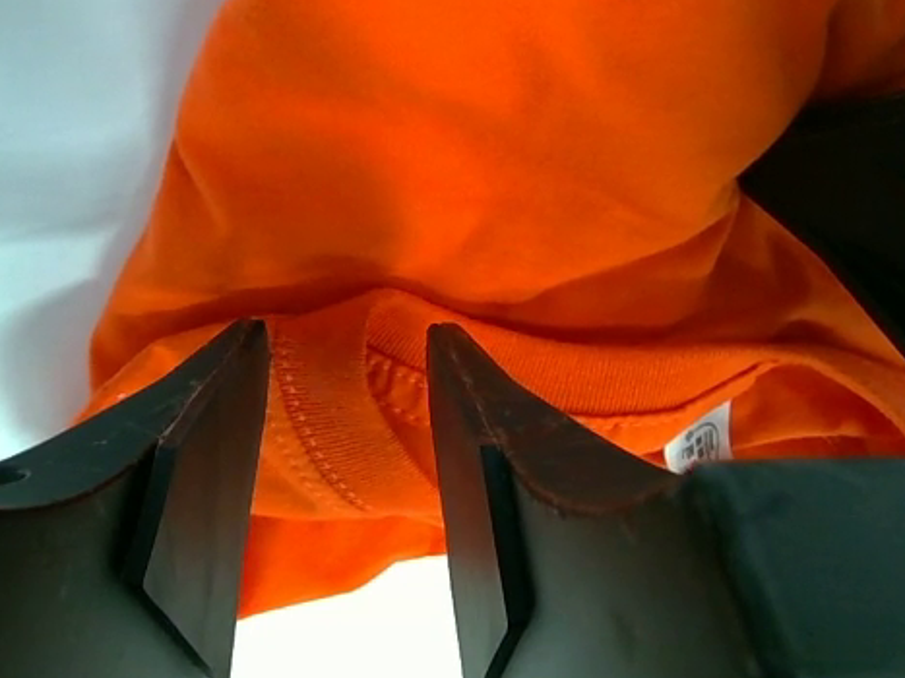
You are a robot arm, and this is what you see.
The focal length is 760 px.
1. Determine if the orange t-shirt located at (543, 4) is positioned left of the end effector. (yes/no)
No.
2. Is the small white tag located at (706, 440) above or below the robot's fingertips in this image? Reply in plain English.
In the image, the small white tag located at (706, 440) is below the robot's fingertips.
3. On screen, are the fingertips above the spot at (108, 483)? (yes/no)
Yes.
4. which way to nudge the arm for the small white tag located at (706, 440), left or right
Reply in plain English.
To center on the small white tag located at (706, 440), the arm must translate right.
